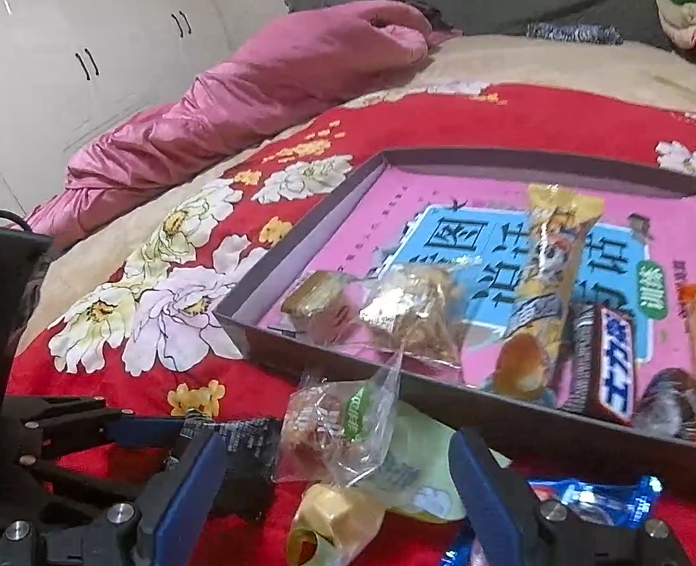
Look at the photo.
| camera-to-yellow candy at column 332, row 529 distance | 11.6 cm |
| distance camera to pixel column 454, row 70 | 80.0 cm |
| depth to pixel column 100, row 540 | 5.4 cm |
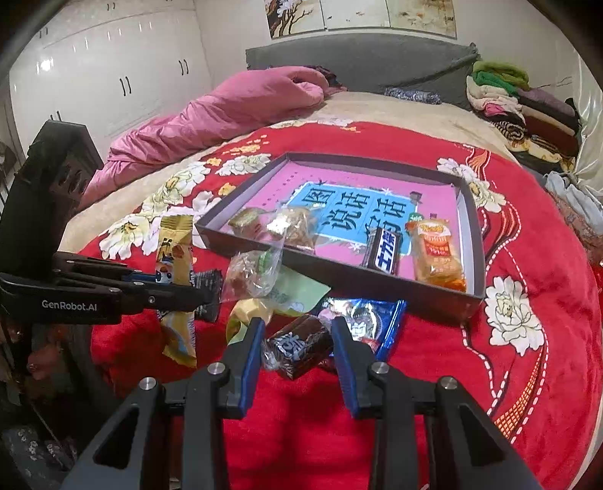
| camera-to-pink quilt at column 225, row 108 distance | 67.8 cm |
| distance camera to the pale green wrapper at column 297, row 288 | 18.6 cm |
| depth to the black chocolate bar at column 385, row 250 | 19.7 cm |
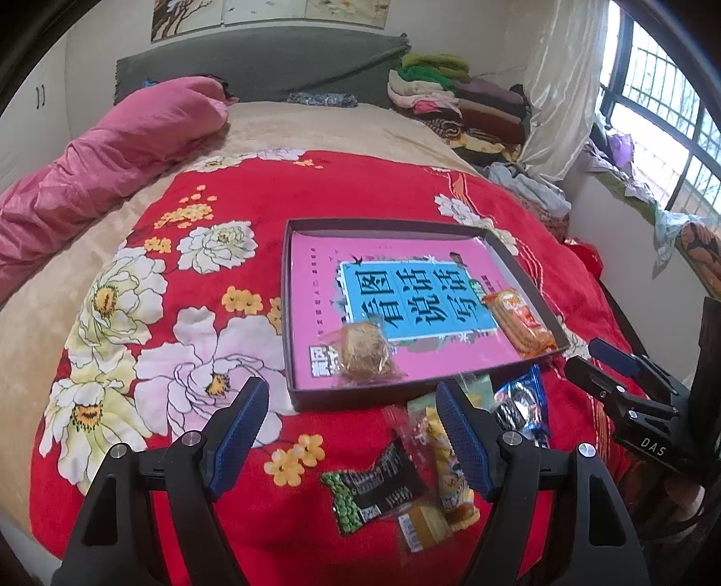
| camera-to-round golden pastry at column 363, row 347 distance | 21.6 cm |
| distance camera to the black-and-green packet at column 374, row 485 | 15.6 cm |
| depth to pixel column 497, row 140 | 138.7 cm |
